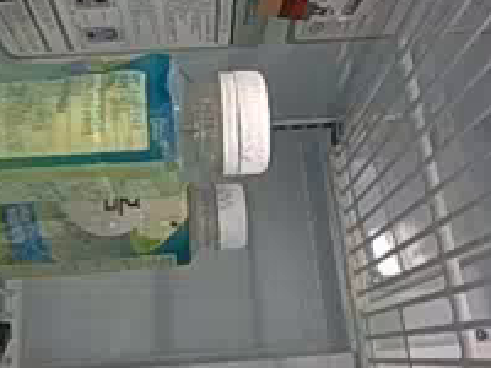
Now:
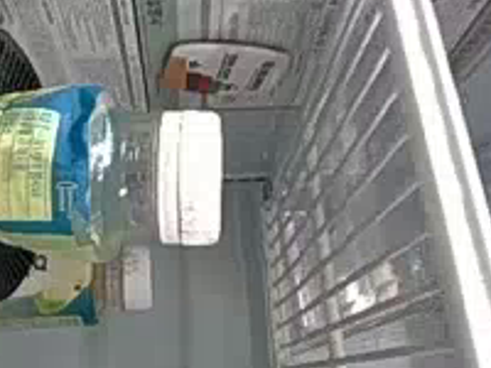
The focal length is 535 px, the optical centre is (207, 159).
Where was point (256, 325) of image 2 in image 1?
[326, 275]
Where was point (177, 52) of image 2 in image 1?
out of view
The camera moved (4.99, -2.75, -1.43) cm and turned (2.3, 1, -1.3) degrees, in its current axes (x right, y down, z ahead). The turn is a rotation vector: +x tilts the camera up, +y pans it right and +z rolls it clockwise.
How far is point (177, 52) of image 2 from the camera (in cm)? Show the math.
In image 1: out of view, so can't triangulate
Estimated depth ≈ 29.2 cm
